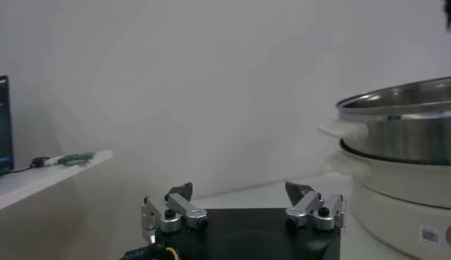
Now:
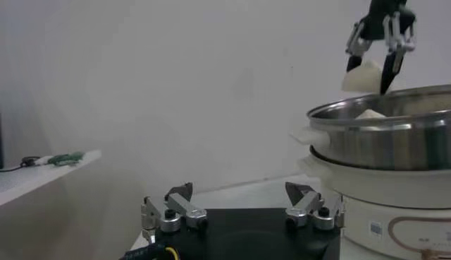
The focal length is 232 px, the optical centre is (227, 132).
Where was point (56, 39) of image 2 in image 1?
[66, 37]
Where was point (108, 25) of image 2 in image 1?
[118, 20]
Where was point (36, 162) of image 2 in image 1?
[46, 162]
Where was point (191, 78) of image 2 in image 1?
[204, 72]
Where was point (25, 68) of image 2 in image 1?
[35, 67]
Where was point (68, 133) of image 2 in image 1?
[79, 133]
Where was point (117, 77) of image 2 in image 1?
[127, 74]
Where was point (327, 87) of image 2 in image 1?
[350, 80]
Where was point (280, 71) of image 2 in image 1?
[299, 63]
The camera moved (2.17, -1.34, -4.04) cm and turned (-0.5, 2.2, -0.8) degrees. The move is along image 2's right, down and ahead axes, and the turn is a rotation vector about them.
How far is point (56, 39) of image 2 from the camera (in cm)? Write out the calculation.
In image 1: (66, 37)
Lens distortion: small
With the camera's turn undone = (66, 37) rotated by (0.5, -2.2, 0.8) degrees = (53, 30)
Shift in y = 30 - 39 = -9 px, too small to triangulate
Depth by eye ≈ 70.1 cm
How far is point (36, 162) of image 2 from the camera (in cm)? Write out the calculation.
In image 1: (46, 162)
Lens distortion: small
With the camera's turn undone = (46, 162) rotated by (0.5, -2.2, 0.8) degrees = (31, 158)
Shift in x = 31 - 36 = -5 px, too small to triangulate
Depth by eye ≈ 60.1 cm
